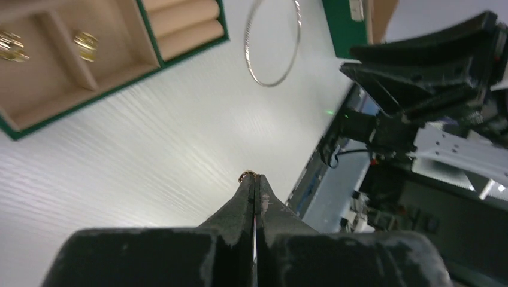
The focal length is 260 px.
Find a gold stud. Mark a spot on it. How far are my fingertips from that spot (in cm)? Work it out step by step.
Where the fingertips would meet: pixel (254, 176), depth ~ 14.9 cm
Gold stud: pixel (13, 54), depth ~ 12.3 cm
Ahead = object depth - fingertip depth = 12.3 - 14.9 = -2.6 cm
Right of the fingertips ~ -11.6 cm
Down from the fingertips ~ -6.2 cm
Straight-line distance = sqrt(ahead**2 + right**2 + down**2) = sqrt((-2.6)**2 + (-11.6)**2 + (-6.2)**2) = 13.4 cm
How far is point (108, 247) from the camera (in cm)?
3.2
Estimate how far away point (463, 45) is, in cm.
22.4
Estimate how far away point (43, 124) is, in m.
0.13
